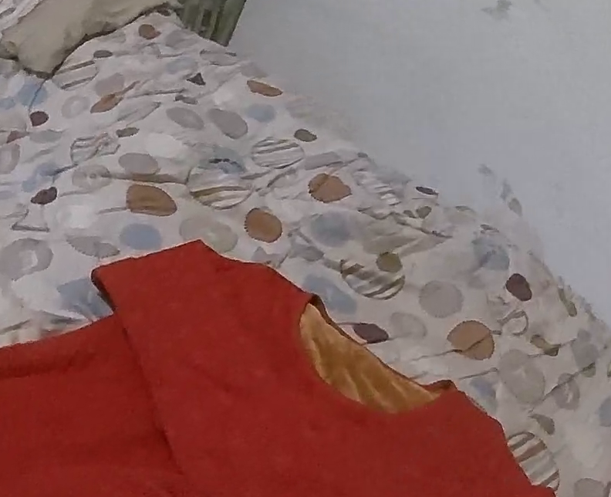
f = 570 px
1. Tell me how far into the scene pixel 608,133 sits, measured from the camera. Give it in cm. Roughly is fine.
About 141 cm from the camera.
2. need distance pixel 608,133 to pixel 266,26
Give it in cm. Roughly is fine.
It comes to 124 cm.
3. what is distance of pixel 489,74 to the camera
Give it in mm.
That's 1603 mm.
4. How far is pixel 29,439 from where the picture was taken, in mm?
The camera is 331 mm from pixel 29,439.
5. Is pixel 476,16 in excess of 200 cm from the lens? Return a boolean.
false
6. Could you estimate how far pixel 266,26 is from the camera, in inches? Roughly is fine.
81 in from the camera.
